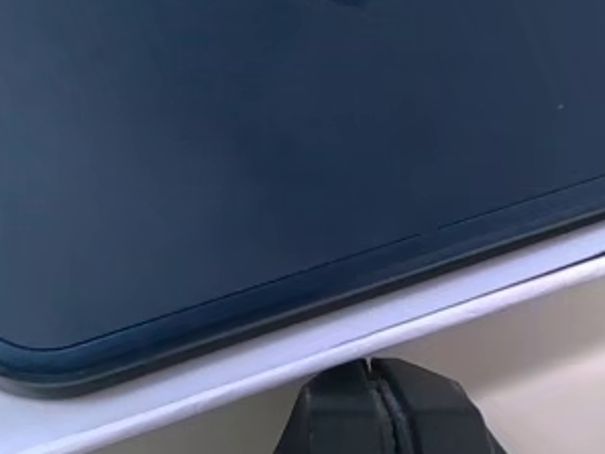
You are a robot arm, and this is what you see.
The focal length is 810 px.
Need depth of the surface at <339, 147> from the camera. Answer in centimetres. 9.9
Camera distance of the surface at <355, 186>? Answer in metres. 0.098
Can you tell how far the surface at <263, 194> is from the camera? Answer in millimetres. 97
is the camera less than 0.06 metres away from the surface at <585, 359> No.
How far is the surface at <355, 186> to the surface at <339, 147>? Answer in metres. 0.005
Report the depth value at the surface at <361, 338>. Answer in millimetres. 95
